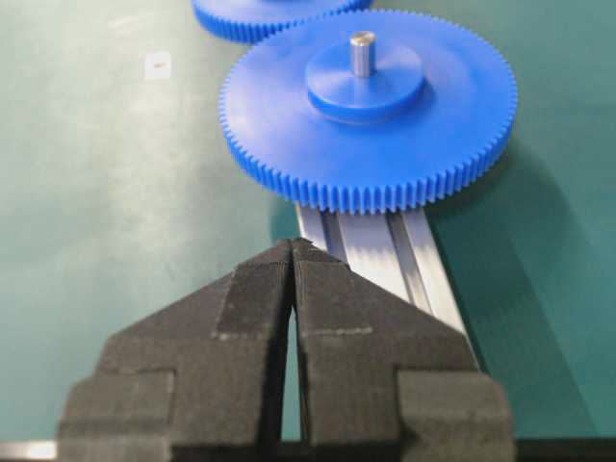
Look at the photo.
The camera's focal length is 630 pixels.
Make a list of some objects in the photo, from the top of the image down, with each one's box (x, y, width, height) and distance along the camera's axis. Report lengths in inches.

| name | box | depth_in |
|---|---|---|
| blue plastic gear | [219, 11, 299, 203] | 12.2 |
| metal pin | [350, 31, 26, 47] | 11.8 |
| small white sticker | [144, 51, 27, 29] | 17.9 |
| aluminum rail | [297, 207, 171, 131] | 11.8 |

